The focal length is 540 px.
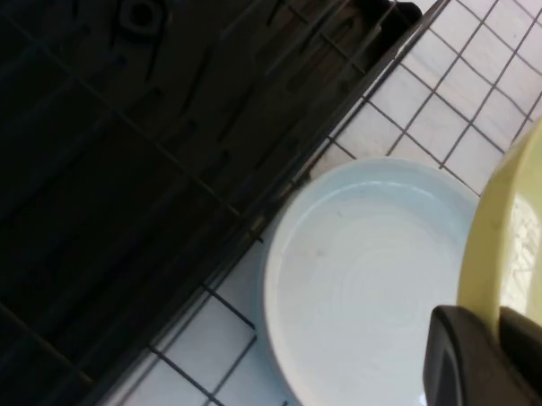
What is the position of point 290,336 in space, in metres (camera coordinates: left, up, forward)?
(-0.012, -0.087, 0.352)

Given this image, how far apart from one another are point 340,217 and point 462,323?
28.8 cm

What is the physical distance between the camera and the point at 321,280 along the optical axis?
373 mm

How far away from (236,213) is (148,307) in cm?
8.4

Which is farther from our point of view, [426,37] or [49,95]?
[426,37]

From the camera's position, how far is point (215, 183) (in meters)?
0.368

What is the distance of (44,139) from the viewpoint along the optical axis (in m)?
0.344

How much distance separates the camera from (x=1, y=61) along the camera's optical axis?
349mm

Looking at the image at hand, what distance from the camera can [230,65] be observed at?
1.308 ft

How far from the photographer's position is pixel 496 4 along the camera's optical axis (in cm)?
53.3

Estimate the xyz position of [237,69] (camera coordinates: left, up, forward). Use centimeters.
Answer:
(2.5, 9.8, 40.0)

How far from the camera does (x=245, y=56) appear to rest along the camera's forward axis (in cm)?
40.5

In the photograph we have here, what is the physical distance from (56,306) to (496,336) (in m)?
0.276

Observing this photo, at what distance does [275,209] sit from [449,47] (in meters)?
0.237

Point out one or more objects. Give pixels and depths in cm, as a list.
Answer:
- table [445, 125]: 46.6 cm
- white plate [365, 285]: 38.5 cm

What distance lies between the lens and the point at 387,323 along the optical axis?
38.2cm

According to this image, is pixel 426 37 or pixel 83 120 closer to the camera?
pixel 83 120
